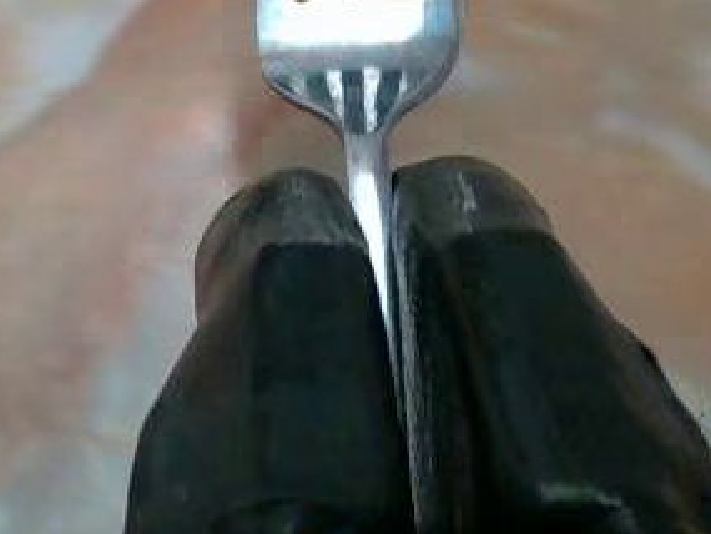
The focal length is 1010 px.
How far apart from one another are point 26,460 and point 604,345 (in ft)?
0.281

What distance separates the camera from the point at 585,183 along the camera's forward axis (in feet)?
0.532

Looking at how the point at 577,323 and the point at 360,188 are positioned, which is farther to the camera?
the point at 360,188

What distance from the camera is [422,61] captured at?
11.8cm

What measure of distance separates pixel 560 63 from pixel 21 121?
93mm

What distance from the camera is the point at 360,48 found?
4.63 inches

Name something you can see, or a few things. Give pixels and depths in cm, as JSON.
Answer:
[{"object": "fork", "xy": [357, 36], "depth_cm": 11.8}]

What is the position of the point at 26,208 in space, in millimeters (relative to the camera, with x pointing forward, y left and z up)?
(149, 51, 9)

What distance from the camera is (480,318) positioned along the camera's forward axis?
0.233ft

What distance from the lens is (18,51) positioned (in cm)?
16.6

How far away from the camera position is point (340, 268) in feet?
0.252

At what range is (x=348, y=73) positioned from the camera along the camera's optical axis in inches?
4.64

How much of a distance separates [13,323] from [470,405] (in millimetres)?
90

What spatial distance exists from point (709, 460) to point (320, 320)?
2.7cm

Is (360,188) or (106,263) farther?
(106,263)

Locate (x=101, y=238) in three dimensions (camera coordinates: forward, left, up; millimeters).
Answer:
(148, 39, 4)

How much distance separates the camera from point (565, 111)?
170mm
